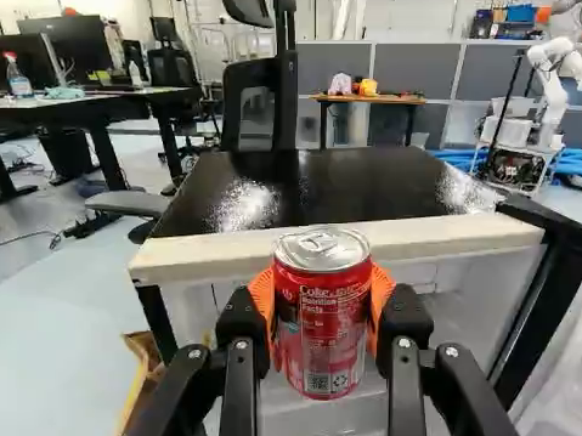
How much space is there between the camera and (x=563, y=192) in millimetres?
2387

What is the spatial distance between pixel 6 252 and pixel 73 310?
0.85m

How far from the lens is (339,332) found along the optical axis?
16.2cm

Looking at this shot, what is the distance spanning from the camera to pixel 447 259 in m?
0.30

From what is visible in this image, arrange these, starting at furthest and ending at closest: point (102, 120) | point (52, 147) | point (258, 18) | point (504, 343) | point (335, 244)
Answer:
point (52, 147) → point (102, 120) → point (258, 18) → point (504, 343) → point (335, 244)

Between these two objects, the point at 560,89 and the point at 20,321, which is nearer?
the point at 20,321

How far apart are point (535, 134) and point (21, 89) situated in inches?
145.43

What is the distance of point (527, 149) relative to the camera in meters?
2.15

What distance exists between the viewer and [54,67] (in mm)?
2029

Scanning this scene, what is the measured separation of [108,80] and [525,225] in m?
2.71

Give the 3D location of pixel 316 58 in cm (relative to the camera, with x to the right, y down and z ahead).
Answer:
(26.0, -158.4, 293.4)

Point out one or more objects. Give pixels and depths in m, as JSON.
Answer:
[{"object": "red drink can", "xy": [321, 329], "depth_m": 0.160}]

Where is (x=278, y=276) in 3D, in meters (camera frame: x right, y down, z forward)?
(-0.006, 0.032, 0.161)

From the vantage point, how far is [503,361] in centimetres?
37.9

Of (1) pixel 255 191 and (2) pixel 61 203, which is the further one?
(2) pixel 61 203

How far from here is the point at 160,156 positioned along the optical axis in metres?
3.72

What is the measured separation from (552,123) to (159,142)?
4.56 m

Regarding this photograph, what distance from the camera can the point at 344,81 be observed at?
2.74m
